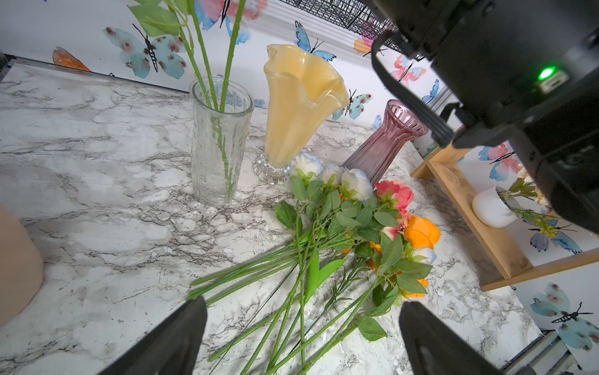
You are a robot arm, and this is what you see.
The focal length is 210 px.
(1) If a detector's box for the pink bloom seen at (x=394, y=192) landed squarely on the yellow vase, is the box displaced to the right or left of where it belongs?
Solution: Left
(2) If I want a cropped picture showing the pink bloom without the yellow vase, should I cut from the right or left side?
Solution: Left
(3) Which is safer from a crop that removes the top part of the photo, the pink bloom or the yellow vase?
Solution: The pink bloom
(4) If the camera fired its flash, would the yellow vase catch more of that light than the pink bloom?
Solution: Yes
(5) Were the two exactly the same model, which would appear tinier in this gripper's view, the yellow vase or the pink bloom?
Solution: The pink bloom
